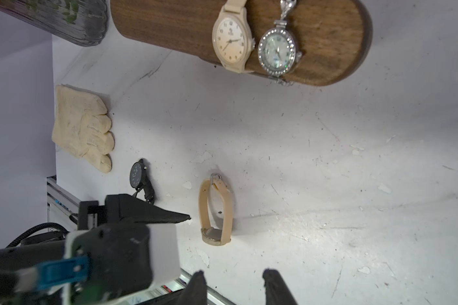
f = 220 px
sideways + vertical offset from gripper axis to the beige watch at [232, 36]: 0.003 m to the left / 0.091 m up
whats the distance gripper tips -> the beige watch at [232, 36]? 0.141 m
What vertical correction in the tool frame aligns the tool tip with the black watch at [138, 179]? 0.097 m down
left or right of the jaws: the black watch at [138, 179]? Left
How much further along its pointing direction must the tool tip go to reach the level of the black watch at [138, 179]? 0.235 m
